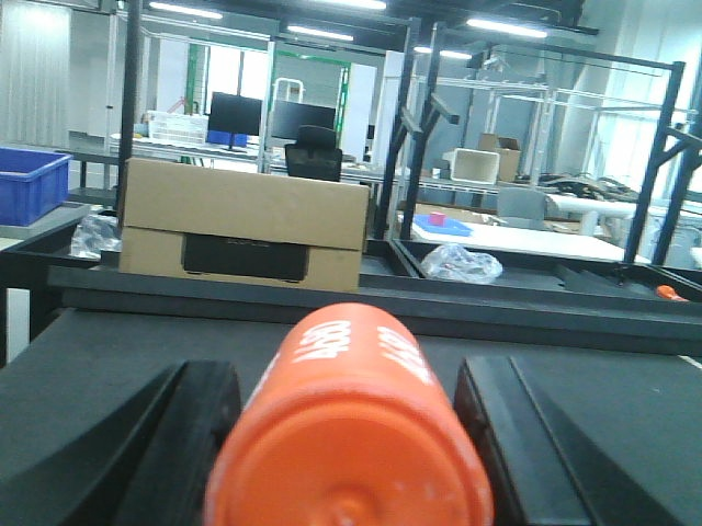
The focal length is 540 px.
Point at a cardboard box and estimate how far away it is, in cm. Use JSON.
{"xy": [203, 224], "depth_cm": 97.8}
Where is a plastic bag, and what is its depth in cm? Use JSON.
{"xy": [450, 262], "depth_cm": 170.2}
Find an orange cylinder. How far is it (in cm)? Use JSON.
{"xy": [347, 437], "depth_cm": 8.4}
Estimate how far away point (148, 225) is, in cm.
96.4
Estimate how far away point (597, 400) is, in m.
0.916
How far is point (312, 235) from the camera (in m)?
1.013
